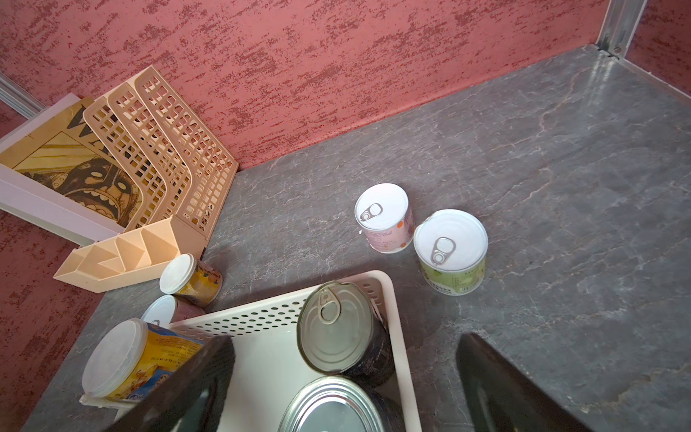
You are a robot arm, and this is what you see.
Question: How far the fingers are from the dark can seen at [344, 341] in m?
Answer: Approx. 0.12 m.

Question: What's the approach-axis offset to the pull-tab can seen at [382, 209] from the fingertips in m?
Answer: Approx. 0.24 m.

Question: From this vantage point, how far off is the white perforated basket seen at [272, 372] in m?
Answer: Approx. 0.32 m.

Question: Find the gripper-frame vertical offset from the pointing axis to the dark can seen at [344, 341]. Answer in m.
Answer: 0.09 m down.

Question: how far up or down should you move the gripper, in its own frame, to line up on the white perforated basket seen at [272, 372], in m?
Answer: 0.23 m down.

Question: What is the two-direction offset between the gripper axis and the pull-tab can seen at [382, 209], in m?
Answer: 0.05 m right, 0.06 m down.

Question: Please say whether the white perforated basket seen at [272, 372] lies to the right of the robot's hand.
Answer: No.

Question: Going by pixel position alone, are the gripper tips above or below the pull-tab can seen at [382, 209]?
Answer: Below.

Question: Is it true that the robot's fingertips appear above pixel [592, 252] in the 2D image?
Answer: No.

